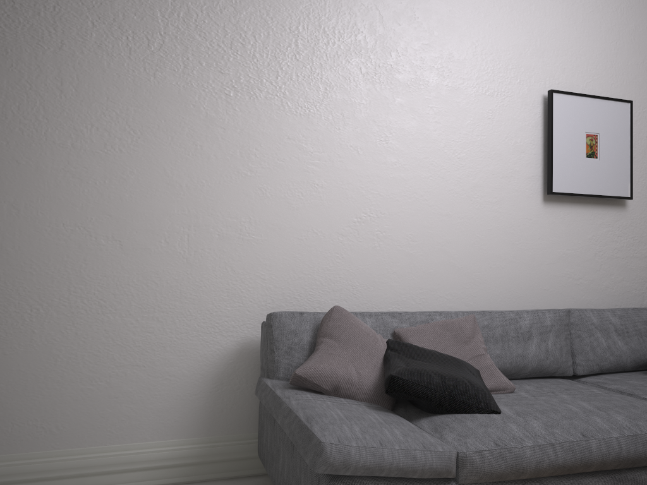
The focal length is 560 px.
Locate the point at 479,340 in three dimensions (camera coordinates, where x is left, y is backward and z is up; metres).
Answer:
(-0.58, -2.42, -0.42)

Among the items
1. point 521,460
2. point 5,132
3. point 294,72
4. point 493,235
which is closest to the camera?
point 521,460

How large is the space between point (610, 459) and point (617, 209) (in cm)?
192

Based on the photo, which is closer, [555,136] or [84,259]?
[84,259]

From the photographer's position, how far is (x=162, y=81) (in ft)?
8.05

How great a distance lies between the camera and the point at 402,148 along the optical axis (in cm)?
282

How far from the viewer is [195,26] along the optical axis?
251 centimetres

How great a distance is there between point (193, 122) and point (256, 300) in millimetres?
847

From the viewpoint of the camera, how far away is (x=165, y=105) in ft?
8.05

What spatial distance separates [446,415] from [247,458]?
1.07 metres

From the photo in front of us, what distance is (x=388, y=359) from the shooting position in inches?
83.0

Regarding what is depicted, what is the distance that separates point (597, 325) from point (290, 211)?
1.61 m

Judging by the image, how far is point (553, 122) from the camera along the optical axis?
305 centimetres

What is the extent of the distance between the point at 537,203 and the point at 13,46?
2.60m

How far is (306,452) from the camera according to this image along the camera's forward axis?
60.4 inches

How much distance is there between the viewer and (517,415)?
6.16 ft

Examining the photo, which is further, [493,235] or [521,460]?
[493,235]

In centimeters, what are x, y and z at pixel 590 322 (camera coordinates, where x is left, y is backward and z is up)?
(-121, -278, -39)

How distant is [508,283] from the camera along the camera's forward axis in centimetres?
301

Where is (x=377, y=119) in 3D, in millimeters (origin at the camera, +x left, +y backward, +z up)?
(-157, -2783, 617)

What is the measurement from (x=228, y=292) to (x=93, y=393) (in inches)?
27.1

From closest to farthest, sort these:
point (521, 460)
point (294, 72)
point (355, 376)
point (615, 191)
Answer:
point (521, 460)
point (355, 376)
point (294, 72)
point (615, 191)

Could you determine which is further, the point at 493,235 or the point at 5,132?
the point at 493,235
